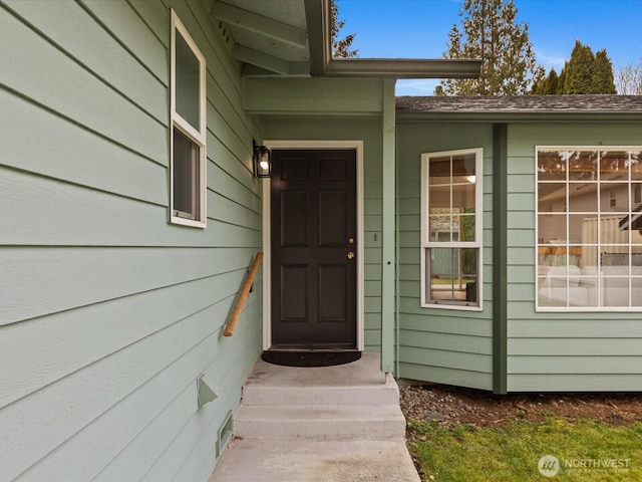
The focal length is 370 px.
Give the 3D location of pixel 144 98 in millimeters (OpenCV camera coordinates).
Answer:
(-665, -536, 1380)

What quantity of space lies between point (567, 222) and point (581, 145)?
29.5 inches

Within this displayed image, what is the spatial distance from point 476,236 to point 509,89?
1051cm

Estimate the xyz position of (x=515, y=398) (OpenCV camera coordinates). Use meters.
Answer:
(1.93, 1.56, 3.63)

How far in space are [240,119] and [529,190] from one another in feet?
8.98

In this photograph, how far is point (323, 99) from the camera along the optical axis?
9.71 ft

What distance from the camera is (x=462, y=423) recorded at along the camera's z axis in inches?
126

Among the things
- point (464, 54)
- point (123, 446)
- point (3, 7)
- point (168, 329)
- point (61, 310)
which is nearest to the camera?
point (3, 7)

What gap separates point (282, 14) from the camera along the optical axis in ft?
7.53

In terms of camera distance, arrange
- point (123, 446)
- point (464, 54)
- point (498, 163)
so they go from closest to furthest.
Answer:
point (123, 446) < point (498, 163) < point (464, 54)

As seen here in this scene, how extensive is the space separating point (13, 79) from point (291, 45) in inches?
80.2

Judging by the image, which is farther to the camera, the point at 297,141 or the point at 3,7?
the point at 297,141

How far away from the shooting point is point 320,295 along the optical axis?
381 cm

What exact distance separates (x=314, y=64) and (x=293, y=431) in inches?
102

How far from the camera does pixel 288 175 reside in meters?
3.83

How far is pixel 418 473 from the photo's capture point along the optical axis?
2.42m

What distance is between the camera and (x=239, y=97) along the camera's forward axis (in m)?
2.87

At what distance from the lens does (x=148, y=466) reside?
139 centimetres

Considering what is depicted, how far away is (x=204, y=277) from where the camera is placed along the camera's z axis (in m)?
2.02

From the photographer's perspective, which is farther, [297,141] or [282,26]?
[297,141]

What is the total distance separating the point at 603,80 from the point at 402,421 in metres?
9.92

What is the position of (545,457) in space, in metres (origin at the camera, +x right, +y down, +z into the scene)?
(1.60, 1.54, 2.61)

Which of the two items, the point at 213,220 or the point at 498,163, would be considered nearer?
the point at 213,220
